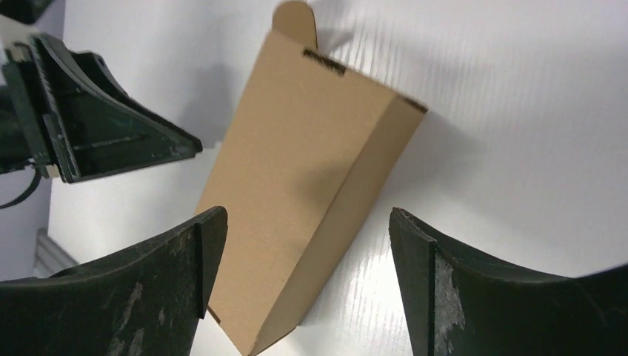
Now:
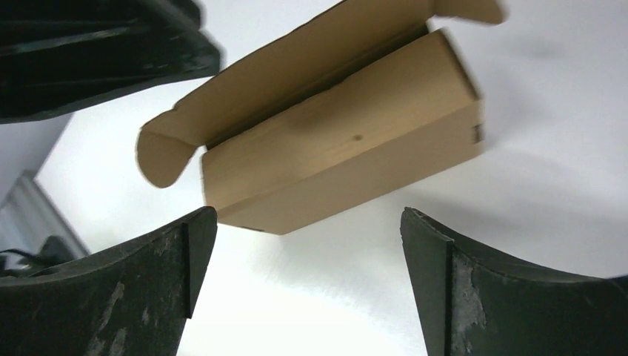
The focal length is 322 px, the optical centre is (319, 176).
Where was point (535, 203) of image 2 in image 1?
[467, 101]
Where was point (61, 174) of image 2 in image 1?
[63, 224]
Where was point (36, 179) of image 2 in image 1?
[48, 234]
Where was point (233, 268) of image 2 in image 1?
hidden
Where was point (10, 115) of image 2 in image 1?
moved
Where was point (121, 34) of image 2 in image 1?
moved
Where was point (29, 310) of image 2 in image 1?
on the gripper
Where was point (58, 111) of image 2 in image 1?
moved
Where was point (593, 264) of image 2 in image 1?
[545, 150]
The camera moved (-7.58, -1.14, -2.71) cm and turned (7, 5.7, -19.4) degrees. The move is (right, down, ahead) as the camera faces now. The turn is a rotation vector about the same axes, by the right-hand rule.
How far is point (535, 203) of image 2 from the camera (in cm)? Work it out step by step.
In image 1: (467, 101)
Lens distortion: small
With the camera's turn undone = (467, 101) rotated by (-7, -5.7, 19.4) degrees = (438, 188)
Disparity in x = 438 − 535 = -97 px
Pixels from centre = 438 − 319 = 119 px
Depth = (focal length × move right − pixels from centre × move ahead) ÷ disparity = (322 × (-7.58) − 119 × (-2.71)) ÷ (-97) = (-2440.76 − (-322.49)) ÷ (-97) = -2118.27 ÷ (-97) = 21.8 cm
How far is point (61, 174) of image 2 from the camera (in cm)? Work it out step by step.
In image 1: (63, 224)
Lens distortion: small
With the camera's turn undone = (63, 224) rotated by (-7, -5.7, 19.4) degrees = (-5, 167)
Disparity in x = -5 − 61 = -66 px
Pixels from centre = -5 − 319 = -324 px
Depth = (focal length × move right − pixels from centre × move ahead) ÷ disparity = (322 × (-7.58) − (-324) × (-2.71)) ÷ (-66) = (-2440.76 − 878.04) ÷ (-66) = -3318.8 ÷ (-66) = 50.3 cm
